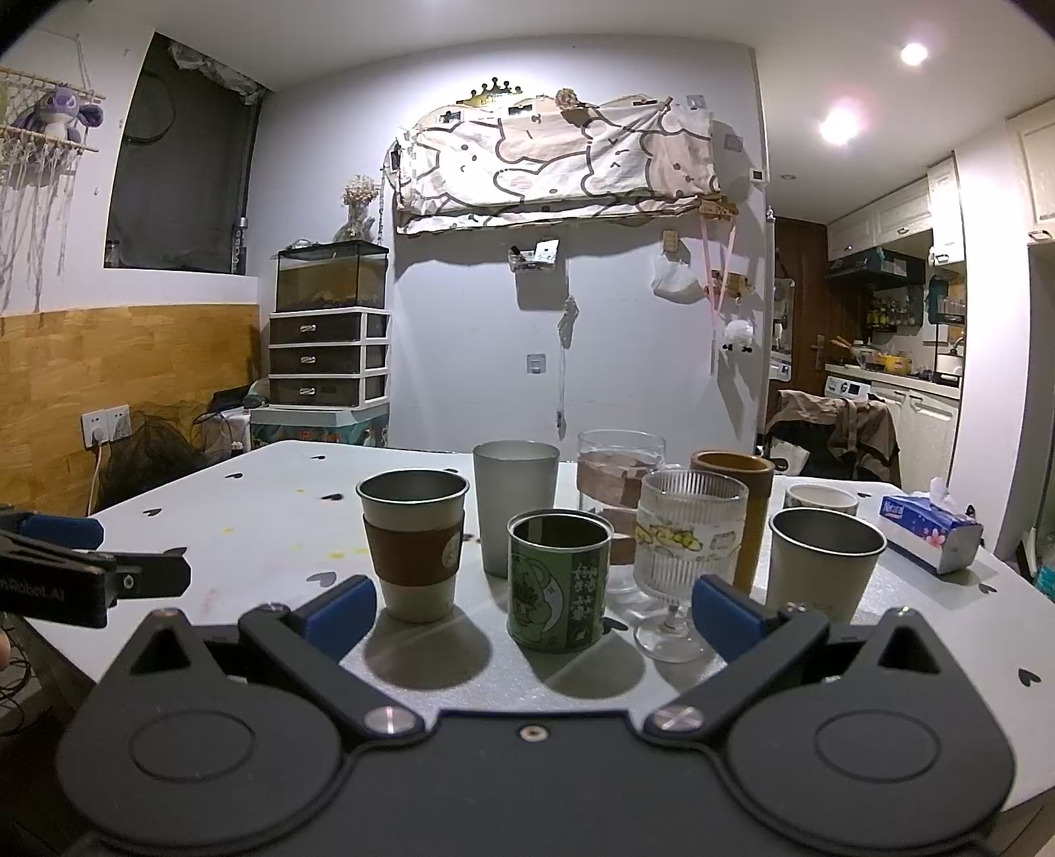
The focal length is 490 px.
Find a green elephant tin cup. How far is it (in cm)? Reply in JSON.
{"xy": [561, 571], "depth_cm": 29.7}
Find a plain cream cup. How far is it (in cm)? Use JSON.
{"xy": [825, 561], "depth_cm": 24.0}
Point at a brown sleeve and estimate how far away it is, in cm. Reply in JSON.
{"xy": [414, 544], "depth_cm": 31.7}
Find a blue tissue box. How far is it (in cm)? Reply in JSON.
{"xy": [930, 531], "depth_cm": 38.7}
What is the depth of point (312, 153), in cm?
130.9
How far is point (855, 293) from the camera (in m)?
2.787
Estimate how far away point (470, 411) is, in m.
1.429
